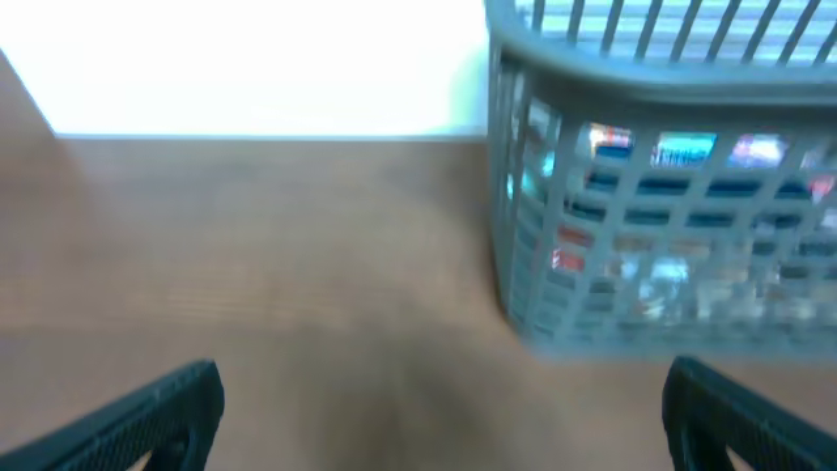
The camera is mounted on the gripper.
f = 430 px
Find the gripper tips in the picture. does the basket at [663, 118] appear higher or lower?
higher
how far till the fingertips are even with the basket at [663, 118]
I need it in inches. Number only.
4.6
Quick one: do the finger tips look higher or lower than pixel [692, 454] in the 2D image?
higher
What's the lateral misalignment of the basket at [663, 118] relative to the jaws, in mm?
106 right
